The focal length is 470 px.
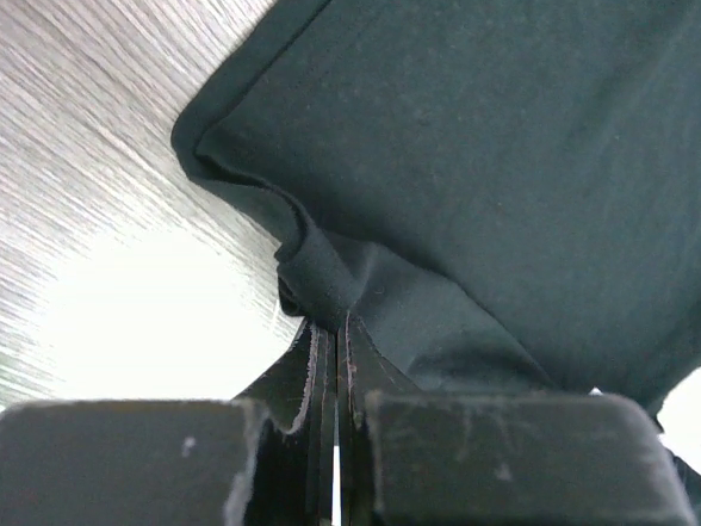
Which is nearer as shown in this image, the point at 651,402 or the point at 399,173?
the point at 399,173

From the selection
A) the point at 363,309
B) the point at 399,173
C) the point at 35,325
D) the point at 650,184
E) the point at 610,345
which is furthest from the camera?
the point at 610,345

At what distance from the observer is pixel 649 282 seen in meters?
0.401

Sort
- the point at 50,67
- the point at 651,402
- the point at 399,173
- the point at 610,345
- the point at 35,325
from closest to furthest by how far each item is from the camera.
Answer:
the point at 50,67 → the point at 35,325 → the point at 399,173 → the point at 610,345 → the point at 651,402

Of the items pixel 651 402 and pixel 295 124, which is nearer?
pixel 295 124

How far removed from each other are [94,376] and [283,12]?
6.95 inches

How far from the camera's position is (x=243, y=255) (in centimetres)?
21.7

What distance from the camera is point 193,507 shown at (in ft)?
0.098

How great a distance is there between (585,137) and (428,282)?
0.427ft

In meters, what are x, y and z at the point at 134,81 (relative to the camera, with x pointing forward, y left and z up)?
(0.165, 0.077, 0.065)

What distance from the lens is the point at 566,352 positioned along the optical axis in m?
0.389

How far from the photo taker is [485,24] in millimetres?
217

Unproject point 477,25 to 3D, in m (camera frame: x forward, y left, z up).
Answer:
(0.216, -0.059, 0.110)

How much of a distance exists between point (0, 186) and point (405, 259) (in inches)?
7.45

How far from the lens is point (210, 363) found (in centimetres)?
23.7

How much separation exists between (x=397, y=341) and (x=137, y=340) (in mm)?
144

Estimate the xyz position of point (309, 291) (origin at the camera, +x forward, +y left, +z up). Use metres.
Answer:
(0.148, 0.013, -0.009)

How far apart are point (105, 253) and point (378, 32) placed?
0.145m

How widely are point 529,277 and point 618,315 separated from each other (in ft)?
0.453

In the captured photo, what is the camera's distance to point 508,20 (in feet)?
0.727

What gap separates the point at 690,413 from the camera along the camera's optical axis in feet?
2.053

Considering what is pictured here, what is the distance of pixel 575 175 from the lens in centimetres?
29.5

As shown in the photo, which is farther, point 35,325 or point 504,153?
point 504,153
